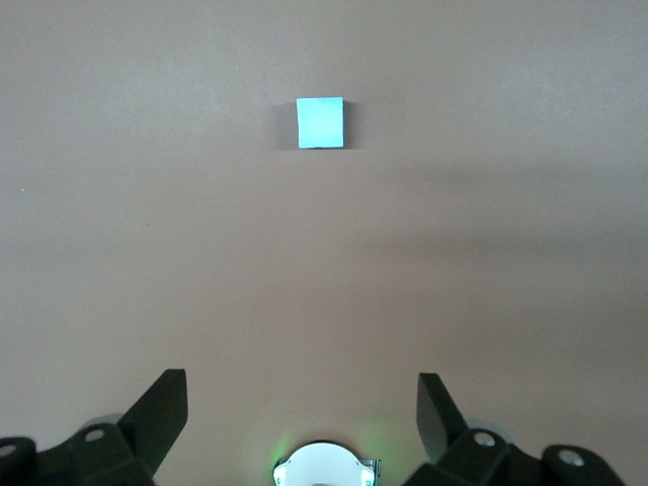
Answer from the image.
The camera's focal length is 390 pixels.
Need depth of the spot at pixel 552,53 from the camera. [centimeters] Close to 51.9 cm.
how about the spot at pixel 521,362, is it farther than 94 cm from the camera Nope
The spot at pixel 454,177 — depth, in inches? Somewhere near 22.5 in.
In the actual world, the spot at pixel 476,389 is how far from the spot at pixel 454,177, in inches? Just about 14.6 in.
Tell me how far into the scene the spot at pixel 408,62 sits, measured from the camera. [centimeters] About 52.9 cm.
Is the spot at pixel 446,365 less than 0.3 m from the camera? Nope
